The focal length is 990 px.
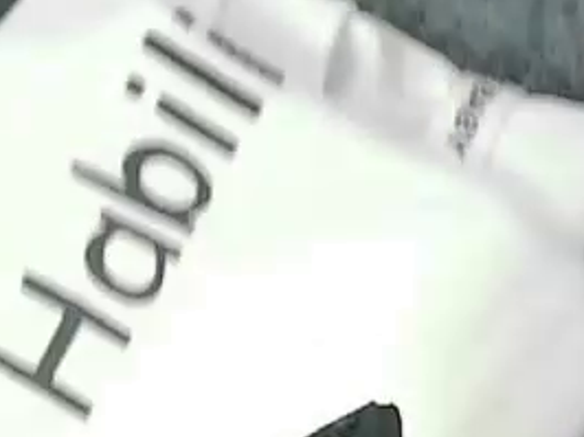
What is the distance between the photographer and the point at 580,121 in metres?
0.168

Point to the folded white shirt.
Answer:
[82,299]

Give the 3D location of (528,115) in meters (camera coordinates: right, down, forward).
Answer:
(0.041, -0.018, 0.169)

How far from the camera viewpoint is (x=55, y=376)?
0.179 metres

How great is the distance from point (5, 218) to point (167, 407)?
42 millimetres

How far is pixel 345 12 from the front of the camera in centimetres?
17.3

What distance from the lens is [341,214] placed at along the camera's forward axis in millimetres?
168

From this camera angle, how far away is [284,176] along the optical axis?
0.557 feet

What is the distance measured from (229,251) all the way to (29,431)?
1.88 inches

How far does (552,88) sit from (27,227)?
0.094 meters

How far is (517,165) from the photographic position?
169 mm

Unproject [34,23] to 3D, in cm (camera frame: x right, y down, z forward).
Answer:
(-4.2, -3.2, 17.4)

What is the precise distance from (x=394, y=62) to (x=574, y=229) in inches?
1.68

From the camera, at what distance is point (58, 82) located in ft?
0.571

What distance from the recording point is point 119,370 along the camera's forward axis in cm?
17.7
